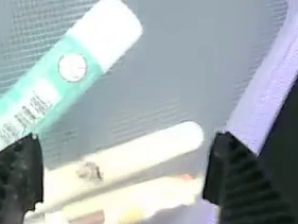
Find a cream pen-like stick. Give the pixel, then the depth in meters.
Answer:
(127, 158), 0.212 meters

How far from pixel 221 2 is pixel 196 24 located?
1.6cm

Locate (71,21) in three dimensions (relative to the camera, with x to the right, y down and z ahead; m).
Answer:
(-0.032, -0.038, 0.199)

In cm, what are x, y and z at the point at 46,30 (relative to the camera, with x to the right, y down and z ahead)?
(-4.2, -3.4, 19.5)

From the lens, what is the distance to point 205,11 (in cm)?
22.2

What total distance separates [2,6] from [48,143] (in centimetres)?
5.9

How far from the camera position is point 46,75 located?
0.20m

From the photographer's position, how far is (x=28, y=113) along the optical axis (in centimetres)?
19.3

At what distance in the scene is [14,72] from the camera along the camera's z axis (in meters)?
0.19

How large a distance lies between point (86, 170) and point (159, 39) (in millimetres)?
66

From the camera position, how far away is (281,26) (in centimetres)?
23.5

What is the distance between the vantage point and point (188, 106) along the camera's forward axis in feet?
0.73

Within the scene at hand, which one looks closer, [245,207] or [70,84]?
[245,207]

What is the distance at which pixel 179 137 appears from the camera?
0.22m

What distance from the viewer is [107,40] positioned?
0.20m

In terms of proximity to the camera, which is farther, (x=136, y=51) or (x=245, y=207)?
(x=136, y=51)

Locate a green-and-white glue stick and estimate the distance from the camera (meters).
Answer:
(48, 88), 0.196 meters

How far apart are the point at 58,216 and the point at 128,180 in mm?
34
